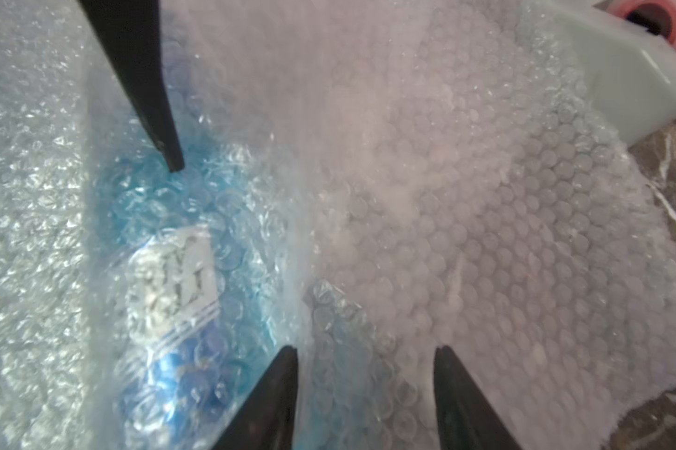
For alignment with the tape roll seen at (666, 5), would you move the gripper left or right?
Right, as far as I can tell.
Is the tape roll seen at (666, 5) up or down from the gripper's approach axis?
In the gripper's frame, the vertical direction toward the tape roll seen at (666, 5) is up.
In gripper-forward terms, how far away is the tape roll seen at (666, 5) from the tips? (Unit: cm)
The tape roll seen at (666, 5) is 12.4 cm ahead.
